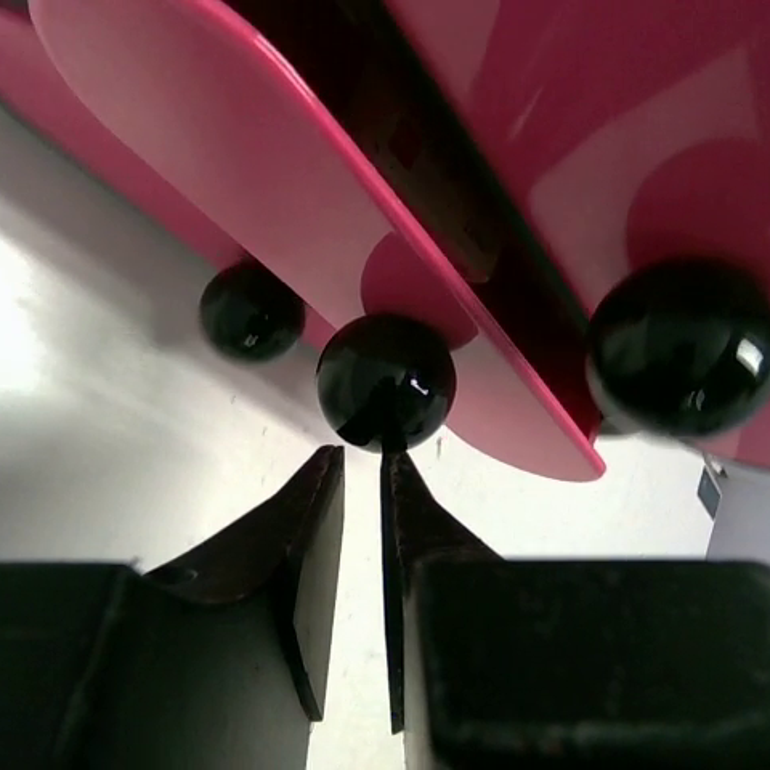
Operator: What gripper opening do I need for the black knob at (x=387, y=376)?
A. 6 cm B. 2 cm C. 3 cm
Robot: C
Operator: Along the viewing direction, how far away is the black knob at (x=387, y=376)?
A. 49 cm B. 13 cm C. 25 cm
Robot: B
